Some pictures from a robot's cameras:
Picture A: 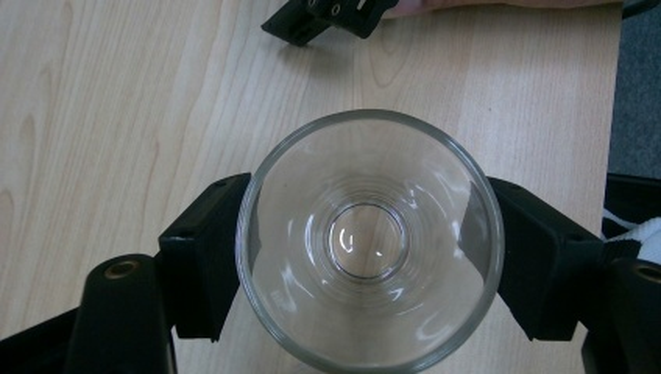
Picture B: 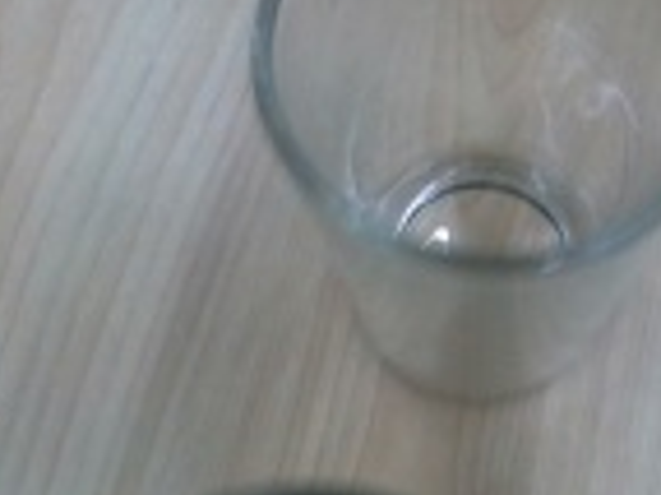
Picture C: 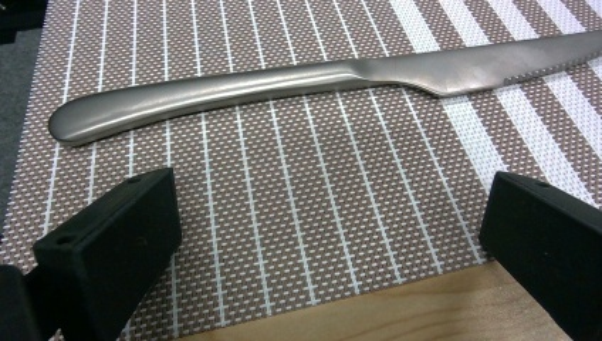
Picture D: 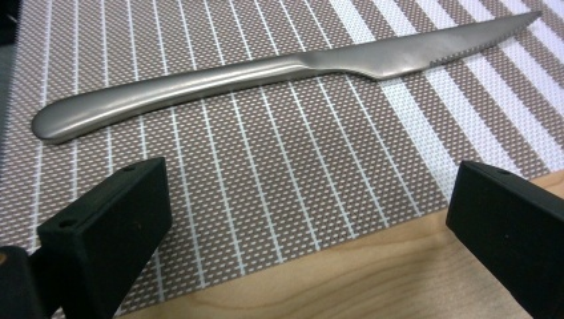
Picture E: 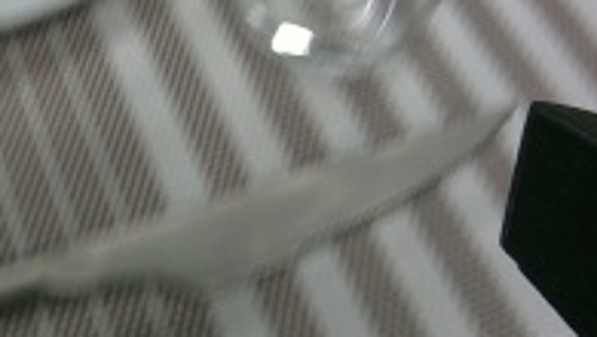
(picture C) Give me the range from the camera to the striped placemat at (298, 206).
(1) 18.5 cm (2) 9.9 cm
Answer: (2) 9.9 cm
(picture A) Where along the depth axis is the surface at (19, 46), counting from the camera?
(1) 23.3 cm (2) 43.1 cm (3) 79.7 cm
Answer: (1) 23.3 cm
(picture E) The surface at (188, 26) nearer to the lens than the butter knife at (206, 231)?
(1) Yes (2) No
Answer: (2) No
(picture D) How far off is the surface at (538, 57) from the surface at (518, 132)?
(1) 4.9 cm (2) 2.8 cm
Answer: (1) 4.9 cm
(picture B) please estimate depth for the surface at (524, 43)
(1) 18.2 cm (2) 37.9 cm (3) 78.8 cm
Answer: (1) 18.2 cm
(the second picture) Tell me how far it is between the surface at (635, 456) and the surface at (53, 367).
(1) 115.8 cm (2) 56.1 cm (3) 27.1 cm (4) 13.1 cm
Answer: (4) 13.1 cm
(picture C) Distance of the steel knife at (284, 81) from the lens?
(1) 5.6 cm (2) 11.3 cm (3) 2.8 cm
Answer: (2) 11.3 cm
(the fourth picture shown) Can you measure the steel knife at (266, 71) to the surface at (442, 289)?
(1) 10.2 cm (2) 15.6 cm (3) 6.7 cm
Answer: (1) 10.2 cm
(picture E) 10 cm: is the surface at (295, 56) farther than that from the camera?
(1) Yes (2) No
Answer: (1) Yes
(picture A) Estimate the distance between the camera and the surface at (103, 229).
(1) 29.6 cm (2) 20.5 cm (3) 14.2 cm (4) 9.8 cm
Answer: (2) 20.5 cm
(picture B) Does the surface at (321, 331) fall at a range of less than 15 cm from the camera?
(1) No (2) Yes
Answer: (1) No
